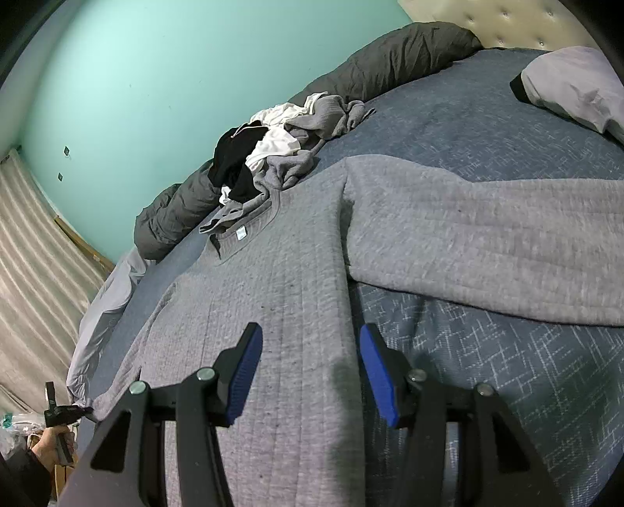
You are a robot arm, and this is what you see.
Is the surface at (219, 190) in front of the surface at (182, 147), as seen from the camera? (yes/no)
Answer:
Yes.
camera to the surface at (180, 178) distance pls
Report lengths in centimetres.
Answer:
117.5 cm.
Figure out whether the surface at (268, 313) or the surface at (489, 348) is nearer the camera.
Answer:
The surface at (489, 348).
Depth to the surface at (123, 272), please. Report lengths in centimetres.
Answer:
114.2 cm.
